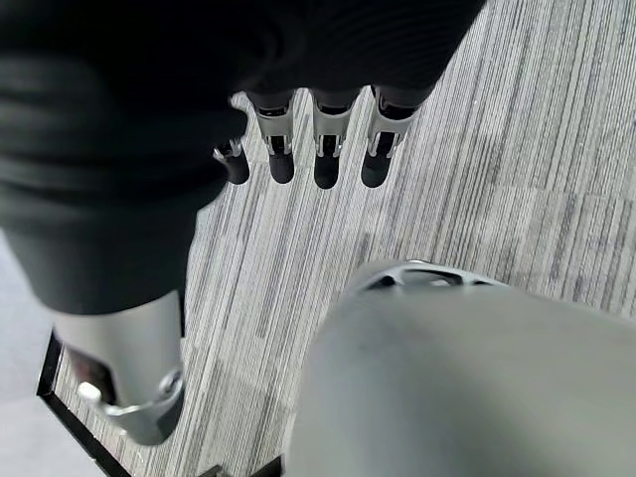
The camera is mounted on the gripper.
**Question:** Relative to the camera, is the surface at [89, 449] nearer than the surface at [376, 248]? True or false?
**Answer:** false

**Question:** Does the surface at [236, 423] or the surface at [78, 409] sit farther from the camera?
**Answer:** It's the surface at [78, 409].

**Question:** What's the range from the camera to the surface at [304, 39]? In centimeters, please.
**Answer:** The camera is 6.7 cm from the surface at [304, 39].

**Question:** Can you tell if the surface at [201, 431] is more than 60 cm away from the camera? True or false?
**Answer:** true

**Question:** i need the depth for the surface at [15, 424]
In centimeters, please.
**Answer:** Its depth is about 101.6 cm.

